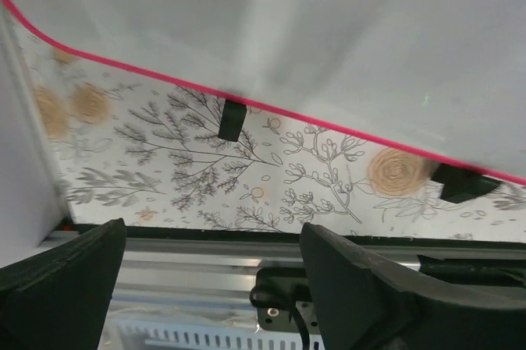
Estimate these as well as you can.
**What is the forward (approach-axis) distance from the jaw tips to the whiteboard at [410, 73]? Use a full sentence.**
In the pointing direction, the distance still to close between the jaws and the whiteboard at [410, 73] is 9.7 centimeters.

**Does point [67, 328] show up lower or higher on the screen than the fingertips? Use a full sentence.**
In the image, point [67, 328] appears lower than the fingertips.

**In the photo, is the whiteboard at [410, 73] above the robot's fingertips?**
Yes.

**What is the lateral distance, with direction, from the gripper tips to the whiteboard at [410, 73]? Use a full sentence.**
I need to move sideways to line up with the whiteboard at [410, 73], and the move is 11.7 centimeters to the right.

